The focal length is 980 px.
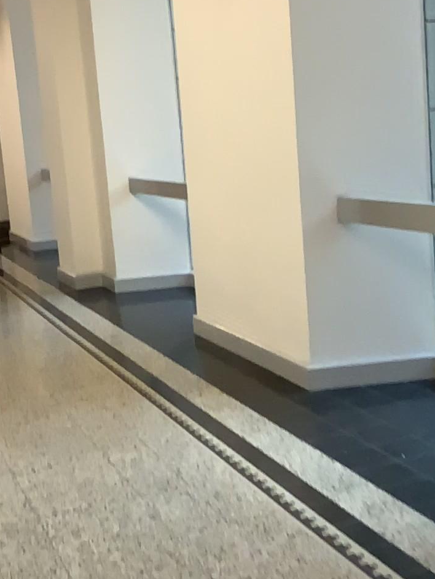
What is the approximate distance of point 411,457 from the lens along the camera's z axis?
397cm

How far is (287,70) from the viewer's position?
15.4ft

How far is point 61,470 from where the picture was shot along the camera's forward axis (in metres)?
4.09

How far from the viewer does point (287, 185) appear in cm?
481

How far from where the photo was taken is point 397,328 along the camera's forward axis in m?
4.97

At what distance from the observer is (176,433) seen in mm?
4468

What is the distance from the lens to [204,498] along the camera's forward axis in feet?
12.1

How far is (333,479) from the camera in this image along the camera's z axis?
3.80 meters
